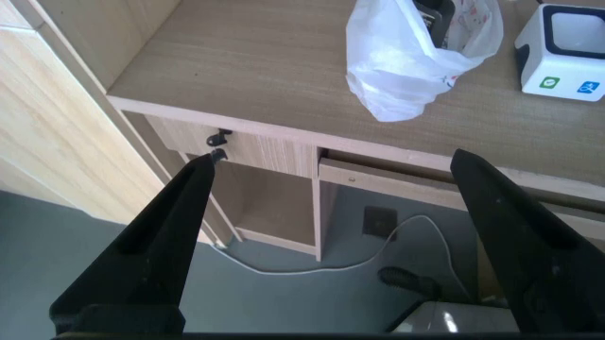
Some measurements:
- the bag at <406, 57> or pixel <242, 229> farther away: pixel <242, 229>
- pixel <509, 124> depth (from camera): 40 cm
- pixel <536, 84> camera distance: 40 cm
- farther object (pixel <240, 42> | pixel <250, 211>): pixel <250, 211>
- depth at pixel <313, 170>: 51 cm
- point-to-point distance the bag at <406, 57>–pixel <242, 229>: 76 cm
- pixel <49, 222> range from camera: 120 cm
